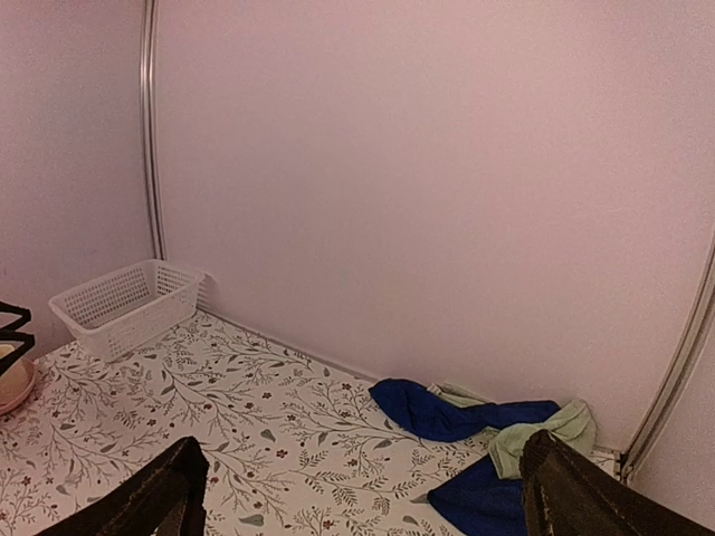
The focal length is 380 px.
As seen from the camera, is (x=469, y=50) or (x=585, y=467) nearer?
(x=585, y=467)

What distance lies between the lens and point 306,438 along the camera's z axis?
0.55 meters

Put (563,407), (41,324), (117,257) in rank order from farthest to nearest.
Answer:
1. (117,257)
2. (41,324)
3. (563,407)

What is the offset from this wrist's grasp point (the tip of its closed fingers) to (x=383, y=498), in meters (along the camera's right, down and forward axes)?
(0.031, 0.262, 0.354)

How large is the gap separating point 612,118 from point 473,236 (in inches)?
10.48

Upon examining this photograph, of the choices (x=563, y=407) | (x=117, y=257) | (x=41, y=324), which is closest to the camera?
(x=563, y=407)

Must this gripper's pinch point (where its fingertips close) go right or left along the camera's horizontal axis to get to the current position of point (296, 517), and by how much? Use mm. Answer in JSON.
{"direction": "left", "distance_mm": 83}

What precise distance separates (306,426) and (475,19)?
0.67 m

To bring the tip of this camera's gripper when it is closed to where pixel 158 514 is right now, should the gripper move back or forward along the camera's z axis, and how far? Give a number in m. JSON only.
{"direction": "back", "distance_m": 0.026}

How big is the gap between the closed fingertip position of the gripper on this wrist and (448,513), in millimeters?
434

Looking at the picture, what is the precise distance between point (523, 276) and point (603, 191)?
0.562ft

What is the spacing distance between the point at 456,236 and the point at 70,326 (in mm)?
755

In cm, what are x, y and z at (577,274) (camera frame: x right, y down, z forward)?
(30.9, 1.2, 48.1)

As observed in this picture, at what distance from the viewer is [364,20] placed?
0.52 metres

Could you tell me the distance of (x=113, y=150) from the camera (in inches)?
31.18

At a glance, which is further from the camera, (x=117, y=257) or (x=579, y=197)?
(x=117, y=257)

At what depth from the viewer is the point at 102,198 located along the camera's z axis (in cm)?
79.9

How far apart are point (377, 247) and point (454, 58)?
1.068ft

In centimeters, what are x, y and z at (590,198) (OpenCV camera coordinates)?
(31.1, -9.1, 44.3)

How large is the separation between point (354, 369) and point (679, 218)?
0.62m

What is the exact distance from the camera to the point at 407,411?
59.1 centimetres

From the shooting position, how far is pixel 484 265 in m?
0.55

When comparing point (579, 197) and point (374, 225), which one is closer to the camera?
point (579, 197)

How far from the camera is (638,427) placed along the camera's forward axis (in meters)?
0.47

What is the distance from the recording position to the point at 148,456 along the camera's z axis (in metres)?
0.47

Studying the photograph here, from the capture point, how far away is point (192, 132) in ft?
2.58

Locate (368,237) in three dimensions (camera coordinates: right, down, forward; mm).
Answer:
(14, -48, 637)
